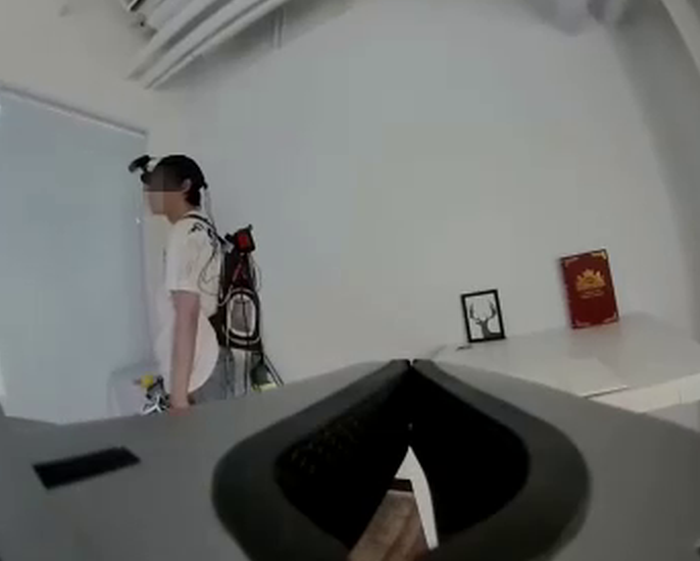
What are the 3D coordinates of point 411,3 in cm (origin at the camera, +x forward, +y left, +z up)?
(119.6, -26.2, 144.8)

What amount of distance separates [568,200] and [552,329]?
1.669 ft

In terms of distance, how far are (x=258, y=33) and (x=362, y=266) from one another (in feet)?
6.180

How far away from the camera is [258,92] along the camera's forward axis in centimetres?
178.4

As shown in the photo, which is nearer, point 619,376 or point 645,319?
point 619,376

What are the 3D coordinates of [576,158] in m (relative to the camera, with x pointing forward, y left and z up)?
(0.916, -0.864, 0.448)

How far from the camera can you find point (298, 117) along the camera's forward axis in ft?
5.270

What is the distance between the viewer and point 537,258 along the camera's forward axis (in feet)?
3.426

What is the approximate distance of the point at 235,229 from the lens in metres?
1.904

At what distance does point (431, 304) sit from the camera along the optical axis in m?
1.289

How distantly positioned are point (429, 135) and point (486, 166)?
0.982 feet

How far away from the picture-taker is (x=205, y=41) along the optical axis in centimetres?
165.5

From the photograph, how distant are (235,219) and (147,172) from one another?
78.9 centimetres

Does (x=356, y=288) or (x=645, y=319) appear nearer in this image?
(x=645, y=319)

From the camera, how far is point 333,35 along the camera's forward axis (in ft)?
4.791

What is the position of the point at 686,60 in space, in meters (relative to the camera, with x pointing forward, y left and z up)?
(0.577, -1.351, 0.845)

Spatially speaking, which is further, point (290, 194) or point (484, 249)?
point (290, 194)

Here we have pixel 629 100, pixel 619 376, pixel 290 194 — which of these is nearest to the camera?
pixel 619 376

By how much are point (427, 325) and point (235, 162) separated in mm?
1544

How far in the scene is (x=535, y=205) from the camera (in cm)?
102.5

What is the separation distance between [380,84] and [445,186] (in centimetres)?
64.6

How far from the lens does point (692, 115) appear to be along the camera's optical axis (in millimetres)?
623

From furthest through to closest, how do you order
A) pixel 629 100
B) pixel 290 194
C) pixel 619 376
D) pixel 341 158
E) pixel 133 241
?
pixel 133 241 → pixel 290 194 → pixel 341 158 → pixel 629 100 → pixel 619 376
